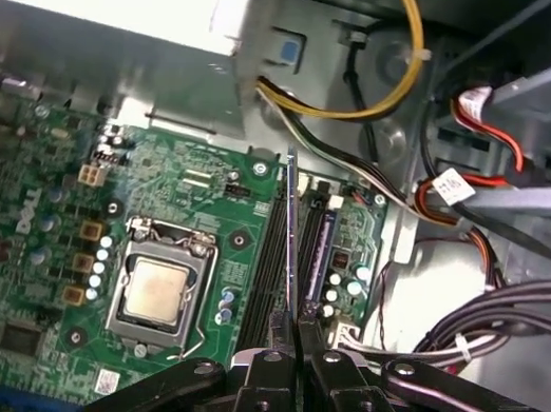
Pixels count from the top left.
Is the processor socket at x=166, y=274 narrow enough to go between the gripper's fingers at their full opening of 4 inches?
(A) Yes
(B) No
(A)
Could you work out how the motherboard at x=112, y=249 must move to reach the processor socket at x=166, y=274, in terms of the camera's left/right, up/down and forward/back?
(A) 1.2 inches right, 0.5 inches down and 0.2 inches back
(B) 1.2 inches left, 0.5 inches down and 0.2 inches back
(A)
